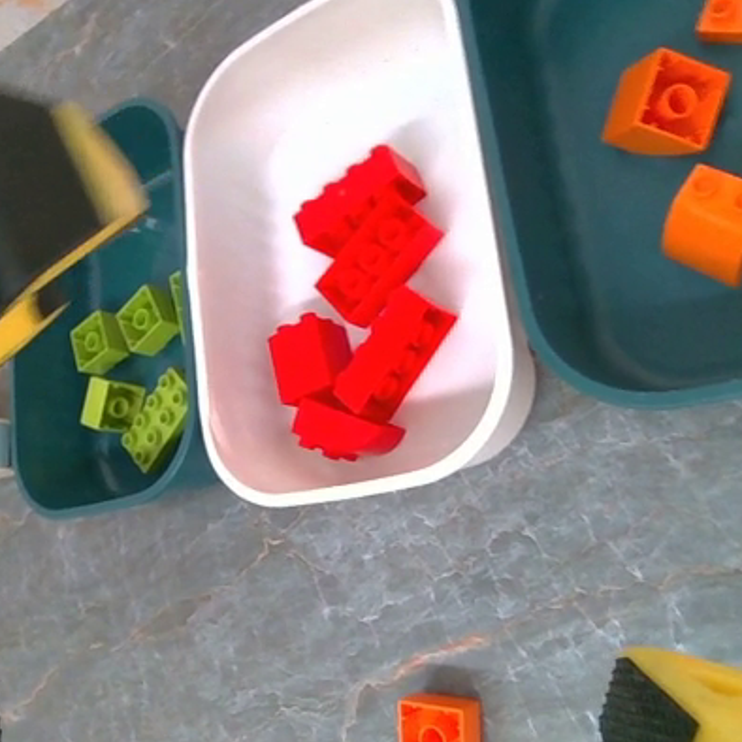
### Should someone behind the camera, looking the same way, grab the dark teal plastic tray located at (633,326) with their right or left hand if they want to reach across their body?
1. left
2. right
1. left

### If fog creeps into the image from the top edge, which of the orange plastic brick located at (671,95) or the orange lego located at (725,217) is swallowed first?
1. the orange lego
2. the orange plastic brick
2. the orange plastic brick

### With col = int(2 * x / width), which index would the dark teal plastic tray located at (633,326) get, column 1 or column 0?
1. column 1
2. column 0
1. column 1

